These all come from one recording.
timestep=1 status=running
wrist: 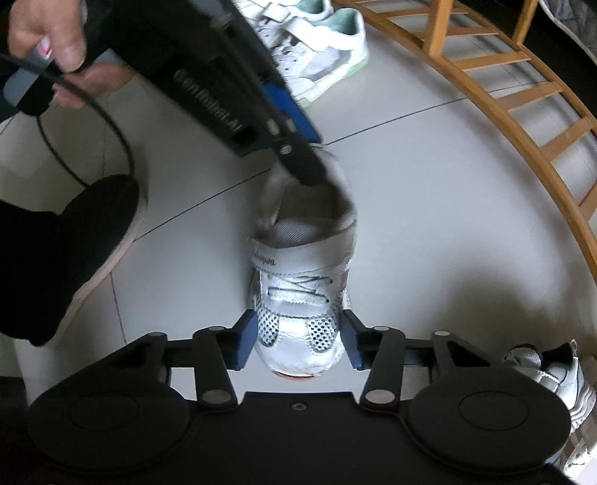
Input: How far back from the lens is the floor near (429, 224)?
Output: 8.7 inches
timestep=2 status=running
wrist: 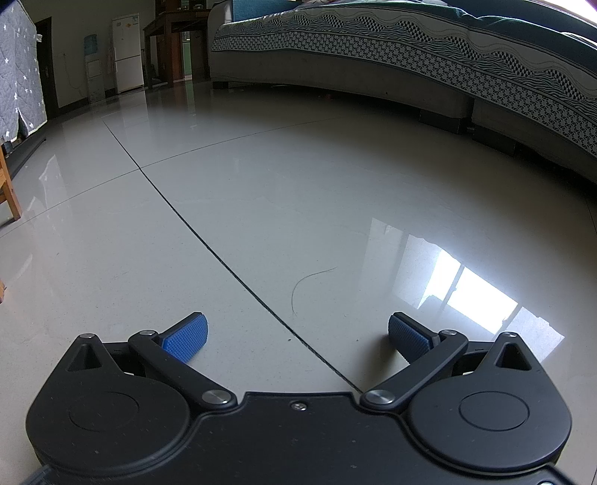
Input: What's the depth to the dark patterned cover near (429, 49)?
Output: 19.6 inches
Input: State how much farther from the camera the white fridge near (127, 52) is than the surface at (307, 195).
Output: 90.7 inches
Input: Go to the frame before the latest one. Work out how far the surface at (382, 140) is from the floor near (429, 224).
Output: 3.8 inches
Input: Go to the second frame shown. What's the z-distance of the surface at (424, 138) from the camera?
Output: 20.8 inches
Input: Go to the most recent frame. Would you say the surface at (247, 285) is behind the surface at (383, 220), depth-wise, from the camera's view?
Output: no
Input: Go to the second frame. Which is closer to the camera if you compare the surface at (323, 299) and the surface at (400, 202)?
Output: the surface at (323, 299)
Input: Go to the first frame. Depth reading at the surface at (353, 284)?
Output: 8.5 inches
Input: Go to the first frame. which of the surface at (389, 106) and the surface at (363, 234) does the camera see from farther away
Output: the surface at (389, 106)
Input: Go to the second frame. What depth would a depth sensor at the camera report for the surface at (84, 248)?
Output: 8.5 inches
